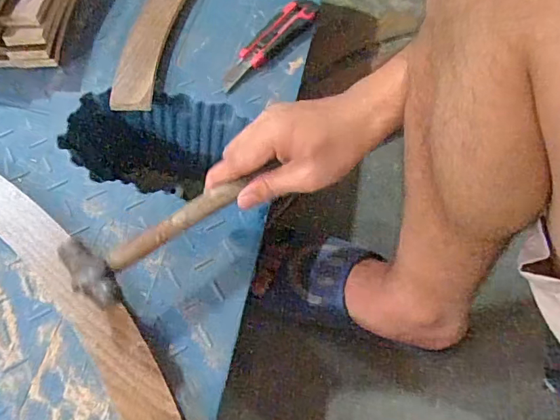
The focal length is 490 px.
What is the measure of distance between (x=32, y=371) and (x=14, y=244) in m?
0.122

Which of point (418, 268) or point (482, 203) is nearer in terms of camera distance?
point (482, 203)

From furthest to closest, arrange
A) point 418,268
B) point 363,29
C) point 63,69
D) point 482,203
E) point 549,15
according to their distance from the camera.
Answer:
1. point 363,29
2. point 63,69
3. point 418,268
4. point 482,203
5. point 549,15

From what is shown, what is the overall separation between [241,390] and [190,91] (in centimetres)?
35.6

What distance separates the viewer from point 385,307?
518 millimetres

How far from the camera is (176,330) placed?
44.8cm

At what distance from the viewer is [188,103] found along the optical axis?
1.888 feet

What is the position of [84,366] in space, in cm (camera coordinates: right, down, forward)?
(-17.2, 13.5, 42.4)

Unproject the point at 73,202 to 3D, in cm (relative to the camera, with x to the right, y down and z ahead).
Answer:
(-21.4, -0.8, 48.7)

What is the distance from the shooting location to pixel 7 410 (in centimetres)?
40.1

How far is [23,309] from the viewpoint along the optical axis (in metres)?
0.436

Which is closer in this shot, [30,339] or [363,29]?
[30,339]

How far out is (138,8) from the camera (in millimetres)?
628

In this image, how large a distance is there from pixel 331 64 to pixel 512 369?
1.579ft

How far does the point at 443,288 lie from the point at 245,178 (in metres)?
0.209

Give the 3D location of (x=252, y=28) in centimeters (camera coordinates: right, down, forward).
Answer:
(-3.7, -24.3, 63.1)

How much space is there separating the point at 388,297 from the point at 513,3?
1.101 feet

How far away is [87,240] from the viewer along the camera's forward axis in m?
0.468

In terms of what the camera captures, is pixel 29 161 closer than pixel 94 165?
Yes

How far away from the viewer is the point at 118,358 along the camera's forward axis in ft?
1.369

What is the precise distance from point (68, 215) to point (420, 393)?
0.440 meters

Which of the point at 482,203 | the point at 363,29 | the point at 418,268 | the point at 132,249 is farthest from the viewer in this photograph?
the point at 363,29

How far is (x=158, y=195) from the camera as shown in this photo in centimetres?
50.9
